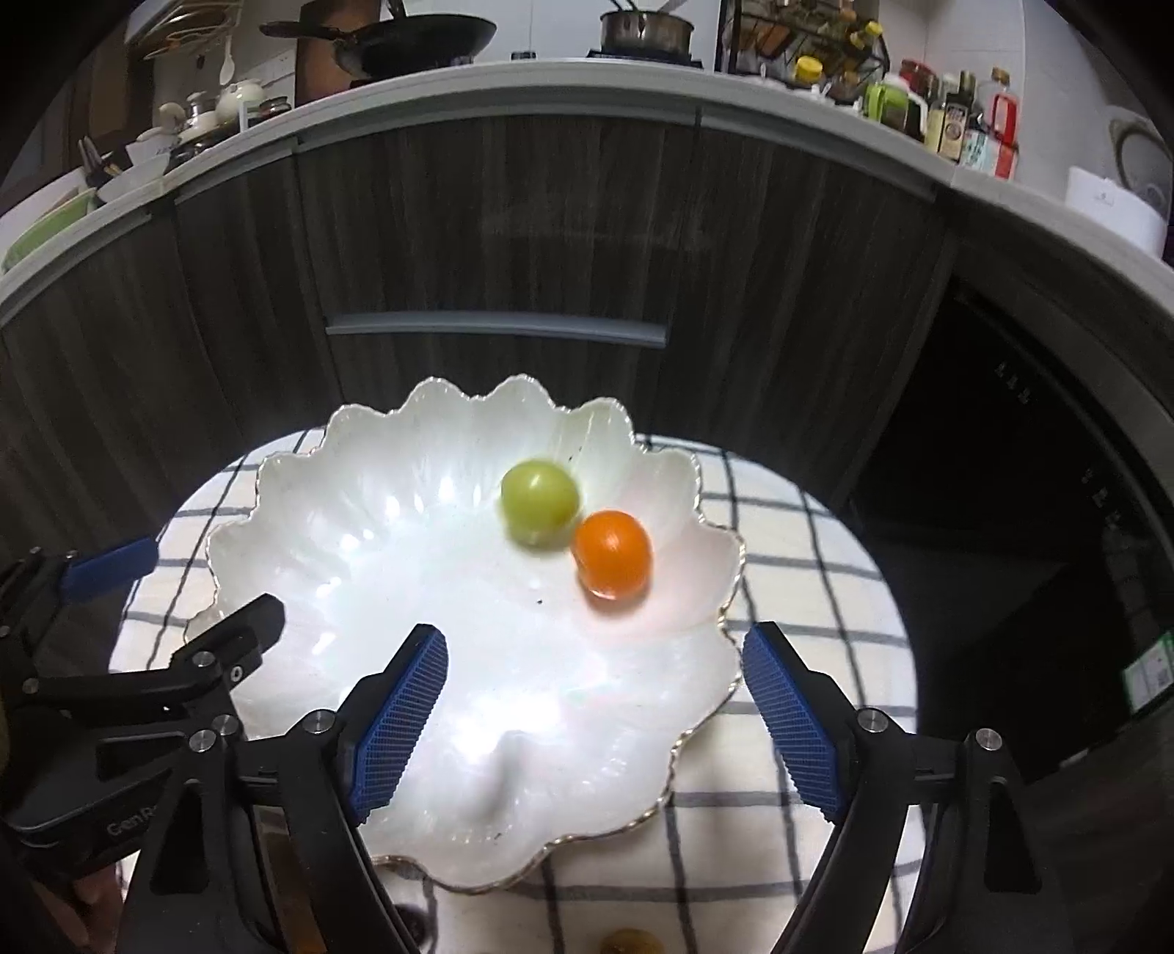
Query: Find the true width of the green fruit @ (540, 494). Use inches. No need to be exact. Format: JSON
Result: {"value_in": 2}
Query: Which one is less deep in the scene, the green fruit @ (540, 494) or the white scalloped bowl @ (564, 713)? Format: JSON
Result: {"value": "white scalloped bowl"}
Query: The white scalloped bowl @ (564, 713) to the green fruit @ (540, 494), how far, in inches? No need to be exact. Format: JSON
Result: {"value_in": 5}
